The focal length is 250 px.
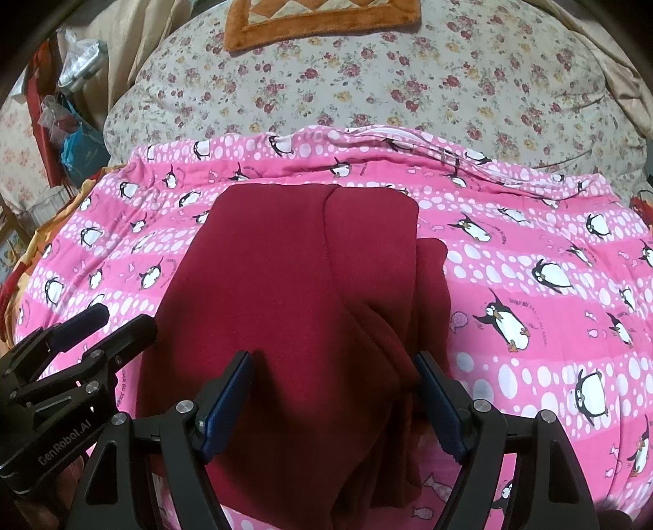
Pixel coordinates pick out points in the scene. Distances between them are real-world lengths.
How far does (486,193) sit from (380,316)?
349 mm

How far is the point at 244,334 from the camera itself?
5.05 inches

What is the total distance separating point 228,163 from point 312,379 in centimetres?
45.5

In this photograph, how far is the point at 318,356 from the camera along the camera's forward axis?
11.4cm

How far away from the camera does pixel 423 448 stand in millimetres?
125

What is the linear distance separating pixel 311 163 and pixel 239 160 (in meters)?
0.145

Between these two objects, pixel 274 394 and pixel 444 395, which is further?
pixel 274 394

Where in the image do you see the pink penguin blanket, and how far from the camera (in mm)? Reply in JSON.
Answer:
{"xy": [530, 286], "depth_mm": 192}

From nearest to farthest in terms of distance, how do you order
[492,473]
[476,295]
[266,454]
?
[492,473] < [266,454] < [476,295]

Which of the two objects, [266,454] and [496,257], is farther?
[496,257]

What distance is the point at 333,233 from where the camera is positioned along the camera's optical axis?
15.8 centimetres

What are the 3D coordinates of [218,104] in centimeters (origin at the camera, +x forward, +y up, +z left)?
(39.9, 40.3, 24.1)

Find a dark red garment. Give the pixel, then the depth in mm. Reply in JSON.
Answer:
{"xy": [286, 293], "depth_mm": 139}

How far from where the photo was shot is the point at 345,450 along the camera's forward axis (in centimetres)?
8.9

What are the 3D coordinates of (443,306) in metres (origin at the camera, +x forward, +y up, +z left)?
(0.138, -0.010, -0.068)

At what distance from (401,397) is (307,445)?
4.5cm

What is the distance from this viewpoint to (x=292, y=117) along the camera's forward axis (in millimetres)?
373

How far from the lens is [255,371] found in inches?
4.54

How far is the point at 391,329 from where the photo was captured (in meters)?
0.114
